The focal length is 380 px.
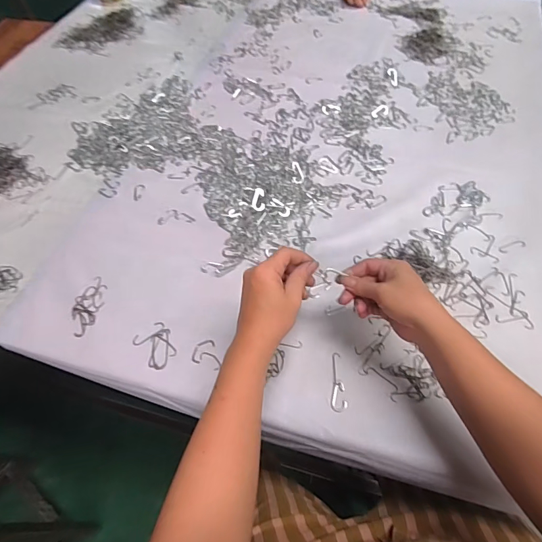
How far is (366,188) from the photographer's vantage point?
2.100ft

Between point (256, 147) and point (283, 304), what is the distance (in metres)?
0.423

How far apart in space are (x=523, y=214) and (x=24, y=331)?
29.82 inches

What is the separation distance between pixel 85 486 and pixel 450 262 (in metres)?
1.219

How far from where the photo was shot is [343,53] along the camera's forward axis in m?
0.863

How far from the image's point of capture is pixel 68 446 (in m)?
1.160

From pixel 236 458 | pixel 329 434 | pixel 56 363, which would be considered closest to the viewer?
pixel 236 458

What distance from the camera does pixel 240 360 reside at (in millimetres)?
369

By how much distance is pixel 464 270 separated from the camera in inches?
21.14

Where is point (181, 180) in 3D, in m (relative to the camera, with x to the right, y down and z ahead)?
(-0.154, -0.160, 0.688)

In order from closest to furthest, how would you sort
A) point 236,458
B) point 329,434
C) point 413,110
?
point 236,458 → point 329,434 → point 413,110

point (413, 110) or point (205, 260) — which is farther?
point (413, 110)

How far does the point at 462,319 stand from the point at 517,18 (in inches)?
34.77

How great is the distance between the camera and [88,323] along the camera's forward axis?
1.807 ft

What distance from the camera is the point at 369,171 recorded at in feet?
2.167

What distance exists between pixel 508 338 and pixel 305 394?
276 millimetres

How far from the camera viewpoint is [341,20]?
0.947 metres

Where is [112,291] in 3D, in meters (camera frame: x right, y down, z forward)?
(-0.229, 0.029, 0.579)

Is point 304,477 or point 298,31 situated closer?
point 298,31

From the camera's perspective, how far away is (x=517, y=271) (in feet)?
1.707

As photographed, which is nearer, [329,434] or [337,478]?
[329,434]

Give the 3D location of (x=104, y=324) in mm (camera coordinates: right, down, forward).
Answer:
(-227, 74, 549)

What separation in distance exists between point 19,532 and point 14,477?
0.155 m
